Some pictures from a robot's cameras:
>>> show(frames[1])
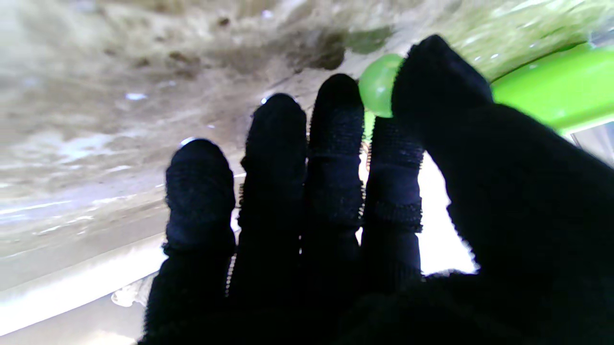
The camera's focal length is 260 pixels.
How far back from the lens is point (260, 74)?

3.2 inches

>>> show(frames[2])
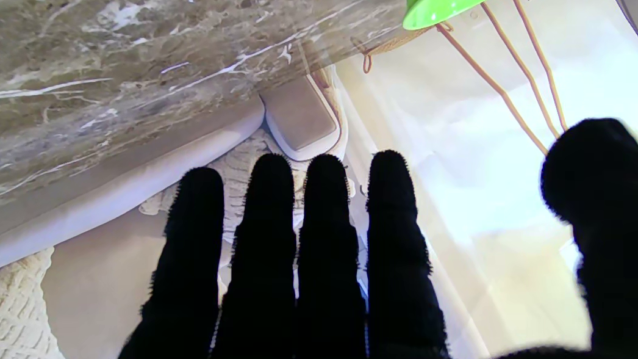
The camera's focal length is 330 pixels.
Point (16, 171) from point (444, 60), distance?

26.1 inches

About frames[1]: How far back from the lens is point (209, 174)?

3.1 inches

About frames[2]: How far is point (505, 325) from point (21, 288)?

27.9 inches

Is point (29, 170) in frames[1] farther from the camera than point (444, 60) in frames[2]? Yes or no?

no

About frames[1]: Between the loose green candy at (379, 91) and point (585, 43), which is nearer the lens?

the loose green candy at (379, 91)

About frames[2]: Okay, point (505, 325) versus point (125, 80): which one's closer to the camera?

point (125, 80)

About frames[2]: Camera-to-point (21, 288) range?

16.6 inches

